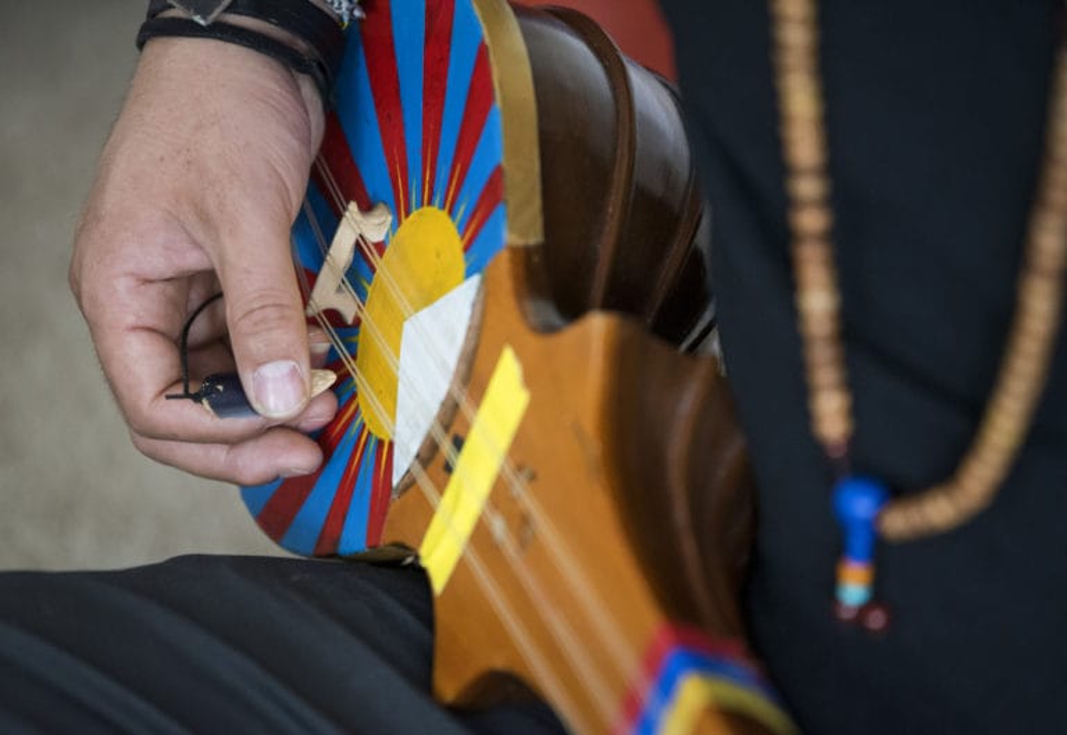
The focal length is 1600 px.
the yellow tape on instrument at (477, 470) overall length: 9.1 centimeters
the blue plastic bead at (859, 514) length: 2.5 centimeters
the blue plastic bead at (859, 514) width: 1.3 centimeters
